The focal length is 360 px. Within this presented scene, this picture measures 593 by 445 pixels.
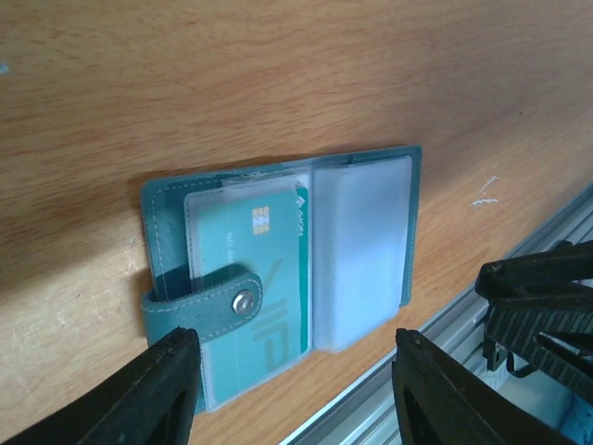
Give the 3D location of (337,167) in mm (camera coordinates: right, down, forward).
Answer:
(21, -24, 169)

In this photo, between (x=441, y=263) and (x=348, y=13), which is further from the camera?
(x=441, y=263)

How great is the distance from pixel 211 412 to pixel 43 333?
73 millimetres

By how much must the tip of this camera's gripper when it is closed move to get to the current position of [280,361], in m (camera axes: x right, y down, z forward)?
(-0.007, 0.033, 0.076)

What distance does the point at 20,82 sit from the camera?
0.099m

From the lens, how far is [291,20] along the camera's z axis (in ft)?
0.479

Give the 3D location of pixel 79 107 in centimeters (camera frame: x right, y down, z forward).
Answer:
(-6.5, -3.4, 10.8)

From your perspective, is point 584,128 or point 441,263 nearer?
point 441,263

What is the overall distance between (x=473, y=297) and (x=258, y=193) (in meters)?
0.259

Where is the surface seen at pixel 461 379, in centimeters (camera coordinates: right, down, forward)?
(3.1, 2.9, 6.5)

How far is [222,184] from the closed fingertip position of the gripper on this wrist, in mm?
67

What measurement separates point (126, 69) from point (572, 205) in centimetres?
51.2

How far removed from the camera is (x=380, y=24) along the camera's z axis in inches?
6.97

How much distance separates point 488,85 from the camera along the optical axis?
0.253 m

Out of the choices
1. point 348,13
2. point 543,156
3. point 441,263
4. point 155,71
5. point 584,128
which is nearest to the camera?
point 155,71

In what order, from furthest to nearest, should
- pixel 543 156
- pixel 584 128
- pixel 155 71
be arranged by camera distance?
pixel 584 128 → pixel 543 156 → pixel 155 71

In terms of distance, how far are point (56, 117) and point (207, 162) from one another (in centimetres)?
5.0

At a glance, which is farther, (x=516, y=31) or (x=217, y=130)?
(x=516, y=31)

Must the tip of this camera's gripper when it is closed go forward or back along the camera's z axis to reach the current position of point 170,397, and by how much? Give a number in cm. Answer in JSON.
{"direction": "back", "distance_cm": 1.8}

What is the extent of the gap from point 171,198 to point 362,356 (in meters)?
0.167

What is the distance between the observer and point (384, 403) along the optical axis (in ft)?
0.856

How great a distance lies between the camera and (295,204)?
156mm

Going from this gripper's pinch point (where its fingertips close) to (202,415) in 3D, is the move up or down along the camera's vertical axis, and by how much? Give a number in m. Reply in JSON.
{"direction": "down", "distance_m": 0.055}

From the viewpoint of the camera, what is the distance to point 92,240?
11.9 centimetres

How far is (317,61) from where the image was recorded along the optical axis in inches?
6.25

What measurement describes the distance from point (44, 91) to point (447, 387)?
12.5 centimetres

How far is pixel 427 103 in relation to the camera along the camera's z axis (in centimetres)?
21.4
